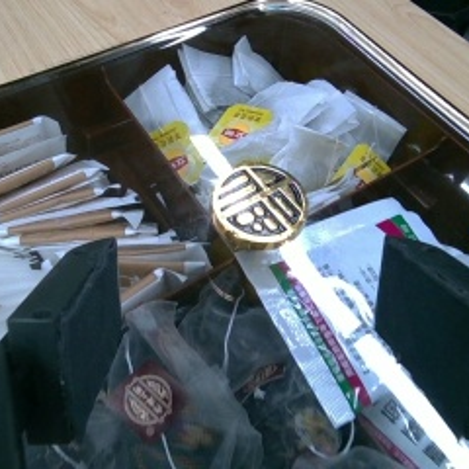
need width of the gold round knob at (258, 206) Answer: around 3.6 centimeters
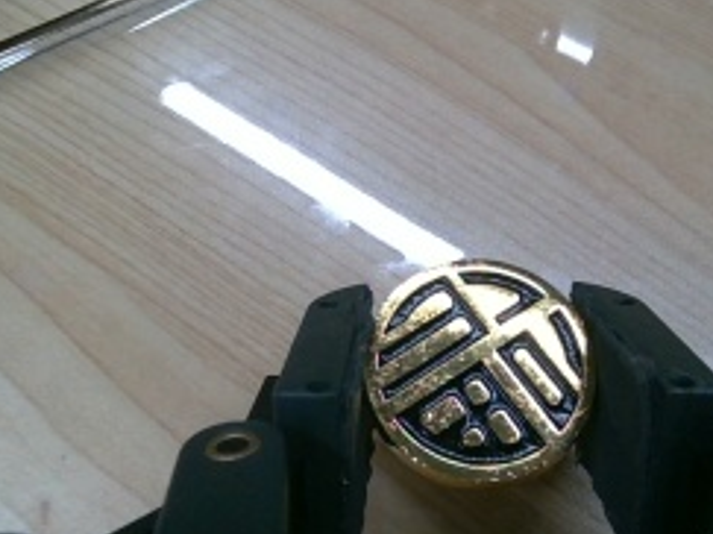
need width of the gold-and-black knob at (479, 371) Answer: around 2.9 centimeters
